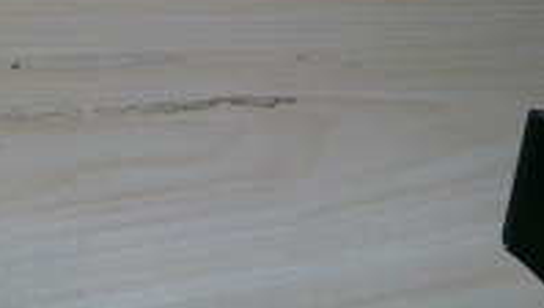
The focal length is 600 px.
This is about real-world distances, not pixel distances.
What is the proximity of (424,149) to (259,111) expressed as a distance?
55 millimetres

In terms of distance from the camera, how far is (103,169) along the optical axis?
0.555 feet

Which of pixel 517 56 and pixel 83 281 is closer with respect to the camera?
pixel 83 281

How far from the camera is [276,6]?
0.813ft

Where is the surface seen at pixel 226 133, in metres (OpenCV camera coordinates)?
(-0.015, -0.007, 0.190)

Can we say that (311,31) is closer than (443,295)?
No

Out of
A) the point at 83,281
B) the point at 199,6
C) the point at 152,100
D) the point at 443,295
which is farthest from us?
the point at 199,6

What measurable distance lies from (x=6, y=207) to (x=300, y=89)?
10.7cm

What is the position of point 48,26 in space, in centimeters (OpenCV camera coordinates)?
(-8.3, -4.7, 20.8)

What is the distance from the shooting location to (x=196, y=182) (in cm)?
17.4

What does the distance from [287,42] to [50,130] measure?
9.9 centimetres

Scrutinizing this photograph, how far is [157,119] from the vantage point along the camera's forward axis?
0.617 feet

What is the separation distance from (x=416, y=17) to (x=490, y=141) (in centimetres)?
7.3

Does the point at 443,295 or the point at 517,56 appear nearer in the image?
the point at 443,295

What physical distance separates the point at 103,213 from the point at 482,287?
10.3 cm

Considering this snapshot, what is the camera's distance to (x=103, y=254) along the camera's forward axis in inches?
5.96

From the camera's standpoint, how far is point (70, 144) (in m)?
0.17

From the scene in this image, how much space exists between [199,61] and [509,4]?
16.0 cm

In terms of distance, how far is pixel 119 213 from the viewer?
0.527 feet

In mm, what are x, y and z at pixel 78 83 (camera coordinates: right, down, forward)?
(-64, -23, 191)

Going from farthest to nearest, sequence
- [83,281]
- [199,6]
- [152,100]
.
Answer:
[199,6]
[152,100]
[83,281]

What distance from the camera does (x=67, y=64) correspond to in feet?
0.64

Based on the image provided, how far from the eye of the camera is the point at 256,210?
0.567ft
